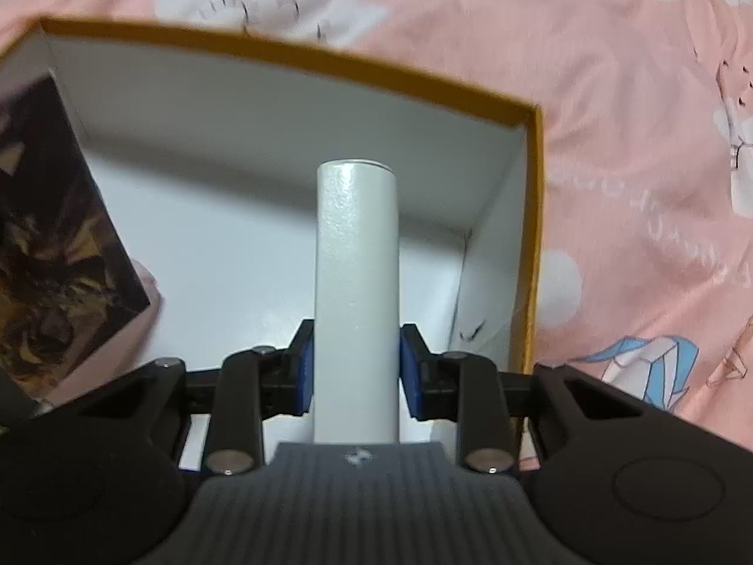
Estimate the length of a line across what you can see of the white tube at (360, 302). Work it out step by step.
Actual size ≈ 2.4 cm
Endpoints: (315, 302), (399, 302)
Size in the image = 399 − 315 = 84 px
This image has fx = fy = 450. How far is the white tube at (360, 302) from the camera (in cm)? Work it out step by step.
Distance from the camera = focal length × actual size / size in the image = 450 × 2.4 / 84 = 12.9 cm
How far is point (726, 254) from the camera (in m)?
0.223
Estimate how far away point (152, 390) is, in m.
0.074
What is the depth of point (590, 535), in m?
0.039
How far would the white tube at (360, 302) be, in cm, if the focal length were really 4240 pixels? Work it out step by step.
Distance from the camera = focal length × actual size / size in the image = 4240 × 2.4 / 84 = 121.1 cm
